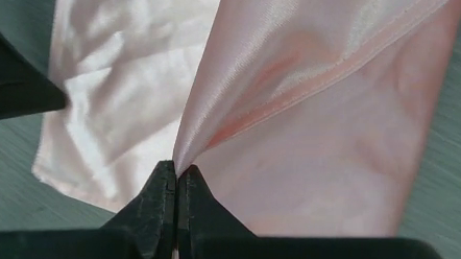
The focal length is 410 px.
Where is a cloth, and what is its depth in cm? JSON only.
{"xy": [307, 112], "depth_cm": 24.1}
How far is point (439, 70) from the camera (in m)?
0.224
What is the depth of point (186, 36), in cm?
28.0
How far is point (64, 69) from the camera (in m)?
0.316
